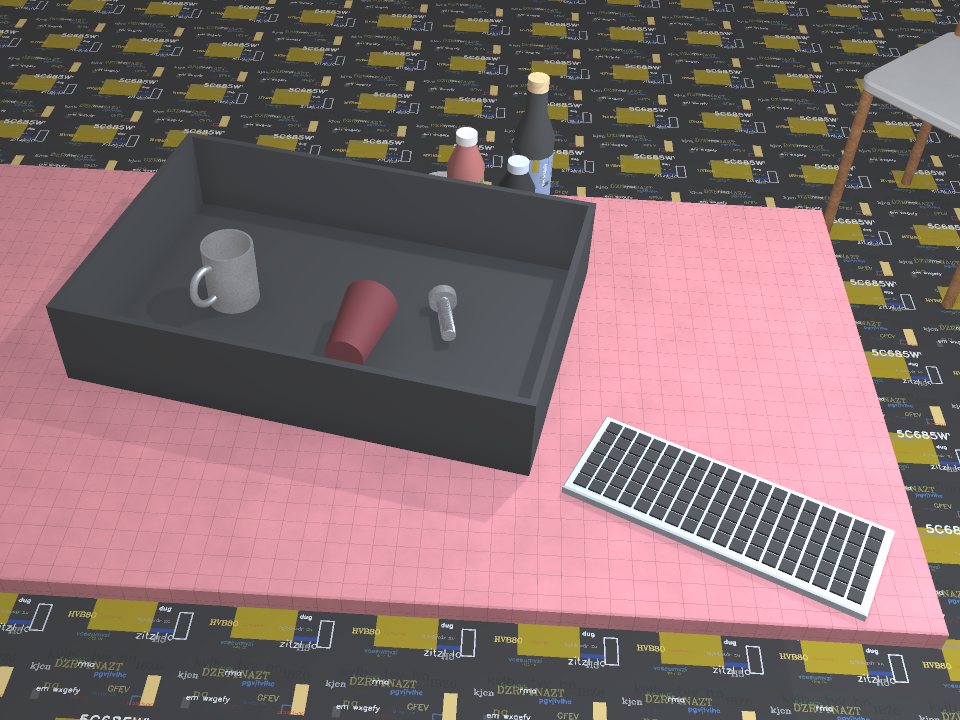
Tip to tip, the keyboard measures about 0.4 metres.
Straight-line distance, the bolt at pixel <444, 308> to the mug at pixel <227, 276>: 0.3 metres.
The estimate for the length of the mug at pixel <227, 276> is 0.1 metres.
